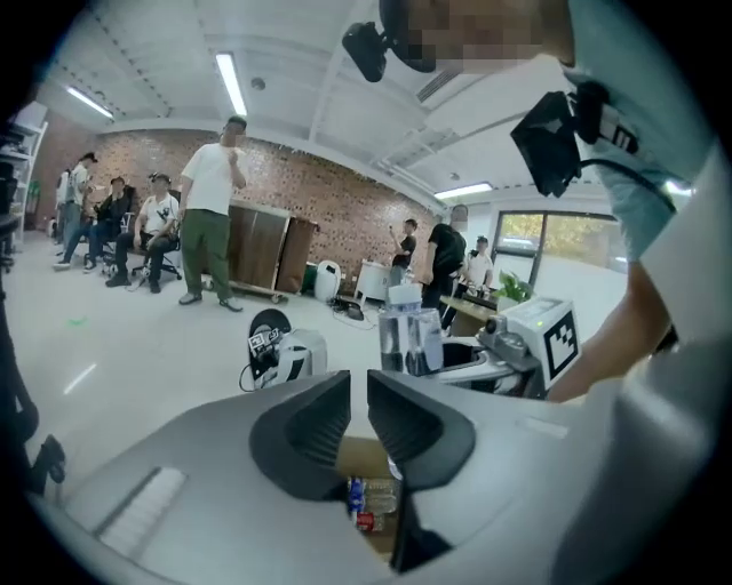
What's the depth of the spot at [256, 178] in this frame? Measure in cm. 240.9 cm
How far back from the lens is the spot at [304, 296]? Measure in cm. 264.5 cm
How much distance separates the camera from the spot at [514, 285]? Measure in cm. 67.6 cm
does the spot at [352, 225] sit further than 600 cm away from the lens No
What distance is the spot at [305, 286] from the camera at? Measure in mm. 2770 mm
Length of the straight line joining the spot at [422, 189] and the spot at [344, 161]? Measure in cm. 175.0 cm
